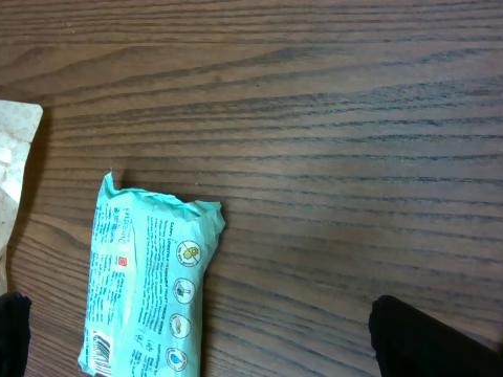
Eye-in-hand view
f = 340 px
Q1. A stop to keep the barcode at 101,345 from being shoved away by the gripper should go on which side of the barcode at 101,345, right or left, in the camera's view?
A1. Left

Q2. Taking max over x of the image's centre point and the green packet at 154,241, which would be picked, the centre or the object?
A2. The centre

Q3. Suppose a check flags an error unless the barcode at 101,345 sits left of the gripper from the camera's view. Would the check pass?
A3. Yes

